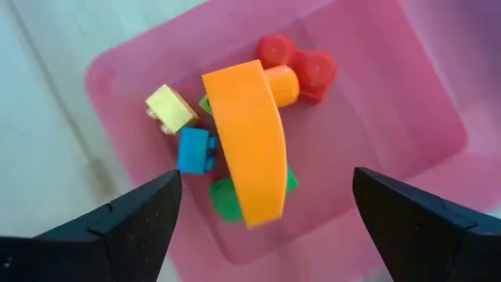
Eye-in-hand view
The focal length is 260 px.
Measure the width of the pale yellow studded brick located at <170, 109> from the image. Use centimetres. about 2.3 centimetres
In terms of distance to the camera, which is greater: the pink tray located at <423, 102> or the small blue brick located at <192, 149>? the pink tray
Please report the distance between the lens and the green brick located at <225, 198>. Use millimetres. about 177 millimetres
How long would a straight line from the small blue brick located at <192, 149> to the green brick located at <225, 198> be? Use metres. about 0.041 metres
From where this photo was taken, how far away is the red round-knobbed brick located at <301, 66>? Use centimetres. about 18.2 centimetres
